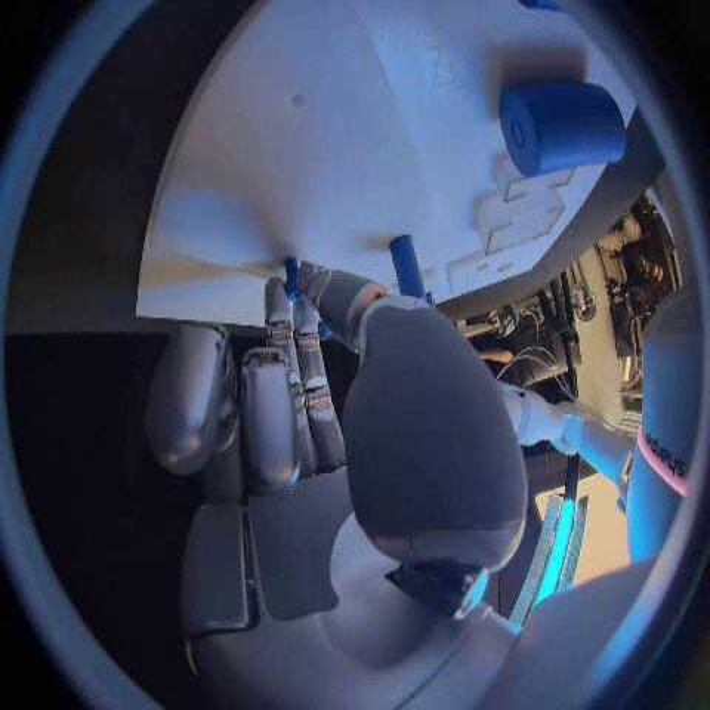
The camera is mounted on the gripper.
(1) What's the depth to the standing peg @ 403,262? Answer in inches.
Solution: I'd say 5.0in.
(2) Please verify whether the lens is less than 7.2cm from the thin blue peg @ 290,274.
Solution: No
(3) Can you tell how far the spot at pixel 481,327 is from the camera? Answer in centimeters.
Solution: Estimated at 141.3cm.
